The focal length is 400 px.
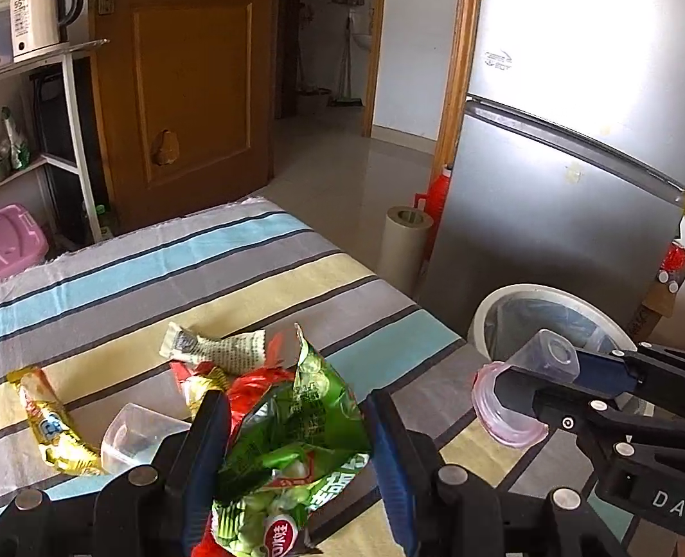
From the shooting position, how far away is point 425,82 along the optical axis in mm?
2207

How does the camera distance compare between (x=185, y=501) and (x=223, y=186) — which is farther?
(x=223, y=186)

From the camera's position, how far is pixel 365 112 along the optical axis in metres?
2.521

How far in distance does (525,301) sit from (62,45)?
40.13 inches

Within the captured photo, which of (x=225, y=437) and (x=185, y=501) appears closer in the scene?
(x=185, y=501)

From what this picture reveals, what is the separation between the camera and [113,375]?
0.779 feet

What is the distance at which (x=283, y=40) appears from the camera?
2.504 metres

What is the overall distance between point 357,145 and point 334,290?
87.87 inches

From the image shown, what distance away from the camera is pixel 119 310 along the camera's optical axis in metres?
0.291

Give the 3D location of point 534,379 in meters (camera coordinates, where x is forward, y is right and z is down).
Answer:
(0.143, 0.078, 0.039)

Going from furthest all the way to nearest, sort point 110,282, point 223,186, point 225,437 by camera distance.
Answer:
point 223,186
point 110,282
point 225,437

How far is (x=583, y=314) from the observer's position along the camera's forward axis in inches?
17.59

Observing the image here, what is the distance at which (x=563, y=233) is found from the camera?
672 millimetres

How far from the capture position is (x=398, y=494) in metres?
0.076

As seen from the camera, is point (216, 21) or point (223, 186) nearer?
point (216, 21)

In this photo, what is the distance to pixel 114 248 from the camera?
359mm

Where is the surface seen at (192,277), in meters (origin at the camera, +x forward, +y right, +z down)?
(0.336, -0.134, -0.002)

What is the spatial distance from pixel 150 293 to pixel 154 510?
28.3cm

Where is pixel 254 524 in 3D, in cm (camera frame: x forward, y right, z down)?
(9.4, -2.3, 6.9)

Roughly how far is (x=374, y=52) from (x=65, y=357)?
256.7cm

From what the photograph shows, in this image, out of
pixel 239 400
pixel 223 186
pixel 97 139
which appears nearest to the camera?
pixel 239 400

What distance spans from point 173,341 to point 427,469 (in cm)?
22.8

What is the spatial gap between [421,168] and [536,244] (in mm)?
1570
